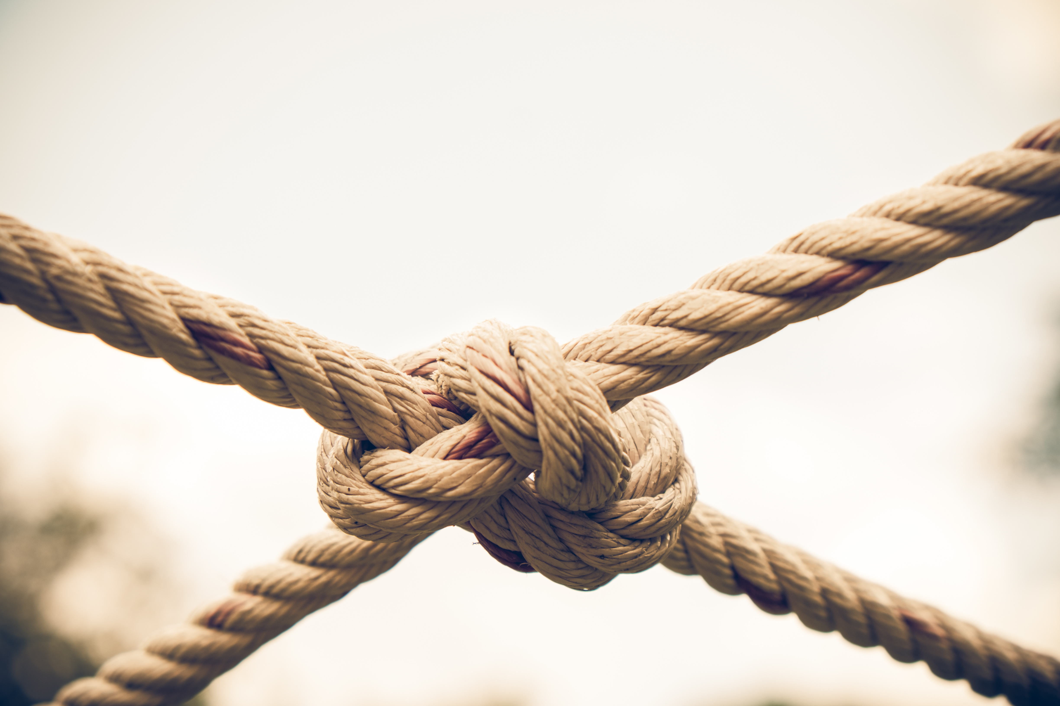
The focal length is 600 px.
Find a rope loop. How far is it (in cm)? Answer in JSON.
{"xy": [538, 410], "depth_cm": 12.5}
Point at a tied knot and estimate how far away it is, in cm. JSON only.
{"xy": [498, 452], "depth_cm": 13.3}
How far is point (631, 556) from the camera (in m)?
0.143
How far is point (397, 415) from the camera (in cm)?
13.6
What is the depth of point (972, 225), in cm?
13.2
